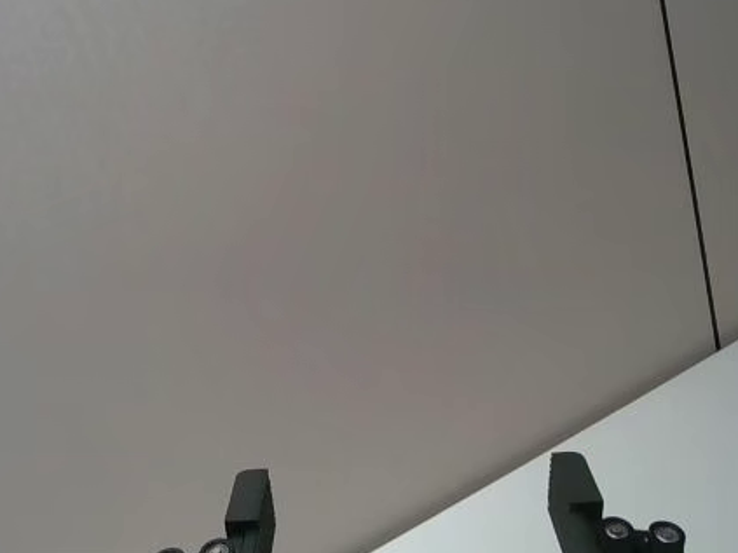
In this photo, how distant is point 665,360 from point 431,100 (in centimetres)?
26.7

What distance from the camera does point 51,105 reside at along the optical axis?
32.1cm

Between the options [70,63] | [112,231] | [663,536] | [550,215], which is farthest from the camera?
[550,215]

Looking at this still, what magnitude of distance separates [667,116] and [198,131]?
0.318 metres

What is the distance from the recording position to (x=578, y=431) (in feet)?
1.583

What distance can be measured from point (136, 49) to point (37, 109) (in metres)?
0.054

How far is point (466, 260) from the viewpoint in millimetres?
425

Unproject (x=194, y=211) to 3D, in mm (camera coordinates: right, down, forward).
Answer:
(-90, -33, 356)

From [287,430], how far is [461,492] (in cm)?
13.2

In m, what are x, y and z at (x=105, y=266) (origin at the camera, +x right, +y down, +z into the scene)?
(-0.131, -0.005, 0.343)

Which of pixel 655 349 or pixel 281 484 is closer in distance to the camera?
pixel 281 484

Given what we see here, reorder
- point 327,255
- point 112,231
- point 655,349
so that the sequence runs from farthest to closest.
point 655,349 > point 327,255 > point 112,231

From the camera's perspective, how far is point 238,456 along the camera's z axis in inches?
15.27

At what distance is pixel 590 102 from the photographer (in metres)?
0.441

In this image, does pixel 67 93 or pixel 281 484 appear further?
pixel 281 484

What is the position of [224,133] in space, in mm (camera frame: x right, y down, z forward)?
(-75, -74, 354)

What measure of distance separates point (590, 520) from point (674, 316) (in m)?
0.375

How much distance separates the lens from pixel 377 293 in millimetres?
405

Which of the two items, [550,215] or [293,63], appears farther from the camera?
[550,215]

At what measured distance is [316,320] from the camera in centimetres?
39.3

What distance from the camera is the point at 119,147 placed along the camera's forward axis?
1.101 feet

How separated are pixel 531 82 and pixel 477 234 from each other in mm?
100

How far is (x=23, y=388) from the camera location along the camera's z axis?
33.8 cm
